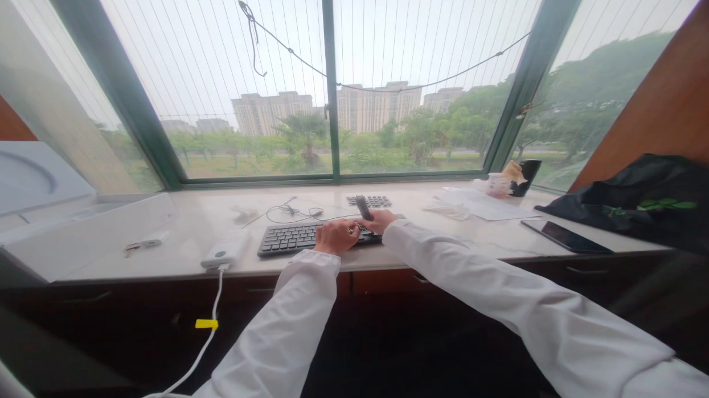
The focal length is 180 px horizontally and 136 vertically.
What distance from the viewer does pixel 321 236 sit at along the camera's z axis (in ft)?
1.32

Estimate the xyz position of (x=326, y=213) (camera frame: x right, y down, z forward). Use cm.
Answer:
(-10.6, 7.4, 65.7)

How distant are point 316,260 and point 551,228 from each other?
2.162 ft

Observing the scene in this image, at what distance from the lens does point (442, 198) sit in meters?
0.79

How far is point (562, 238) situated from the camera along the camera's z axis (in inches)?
19.14

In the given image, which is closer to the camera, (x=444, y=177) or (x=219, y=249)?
(x=219, y=249)

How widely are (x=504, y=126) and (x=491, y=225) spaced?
865 millimetres

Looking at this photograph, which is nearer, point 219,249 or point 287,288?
point 287,288

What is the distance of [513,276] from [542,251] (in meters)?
0.31

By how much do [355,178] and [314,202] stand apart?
1.319 feet

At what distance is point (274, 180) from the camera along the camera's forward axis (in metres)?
1.12

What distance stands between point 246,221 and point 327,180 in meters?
0.59

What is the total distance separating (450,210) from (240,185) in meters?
1.17

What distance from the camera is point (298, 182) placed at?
43.34 inches

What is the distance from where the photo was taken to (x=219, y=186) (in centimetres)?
103.7

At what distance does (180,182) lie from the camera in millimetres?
970

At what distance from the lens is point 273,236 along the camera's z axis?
45.4 centimetres

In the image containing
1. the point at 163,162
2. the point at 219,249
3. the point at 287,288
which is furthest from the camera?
the point at 163,162

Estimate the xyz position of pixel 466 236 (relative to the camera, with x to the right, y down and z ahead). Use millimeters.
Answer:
(294, 132, 488)

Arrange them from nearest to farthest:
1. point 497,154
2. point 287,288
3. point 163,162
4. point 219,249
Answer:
point 287,288, point 219,249, point 163,162, point 497,154

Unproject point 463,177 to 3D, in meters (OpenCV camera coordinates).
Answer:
(0.686, -0.178, 1.175)

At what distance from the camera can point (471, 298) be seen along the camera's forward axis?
10.94 inches

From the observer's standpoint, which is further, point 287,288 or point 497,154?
point 497,154
